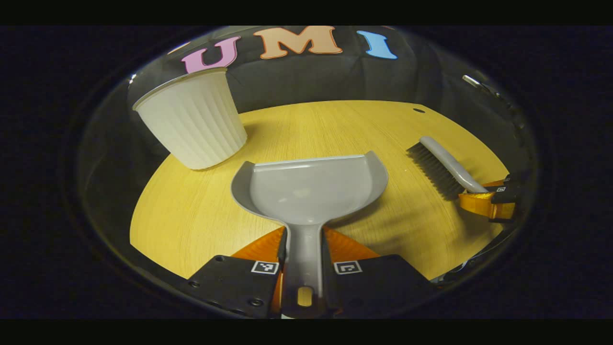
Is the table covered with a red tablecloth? No, the table's bare light wood surface is showing.
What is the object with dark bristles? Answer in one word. Brush
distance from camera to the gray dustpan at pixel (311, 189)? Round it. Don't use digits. Nineteen centimetres.
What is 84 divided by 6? 84 divided by 6 is 14.
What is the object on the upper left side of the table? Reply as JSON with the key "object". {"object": "white ribbed bin"}
